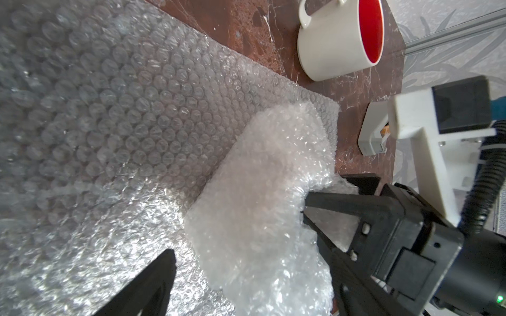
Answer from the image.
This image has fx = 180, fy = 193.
<question>If the camera turned toward the mug at (341, 34) and badly overshot, from which edge of the view would the mug at (341, 34) leave, right or left?</question>
<answer>left</answer>
<question>Turn this picture through a half turn: is the bubble wrap at (130, 101) then on the left or right of it?</question>
<answer>right</answer>
